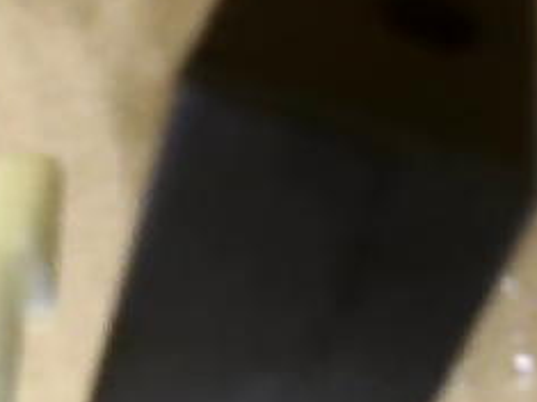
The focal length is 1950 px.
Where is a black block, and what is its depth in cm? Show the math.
Position in the image: (343, 197)
Edge pixels: (150, 196), (486, 289)
Apparent span = sqrt((486 - 150)**2 + (289 - 196)**2) = 349 px
True span ~ 1.5 cm
Distance = focal length * true span / apparent span = 1950 * 1.5 / 349 = 8.4 cm
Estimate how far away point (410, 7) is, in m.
0.093
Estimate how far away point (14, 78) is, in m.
0.104
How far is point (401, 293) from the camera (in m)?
0.086
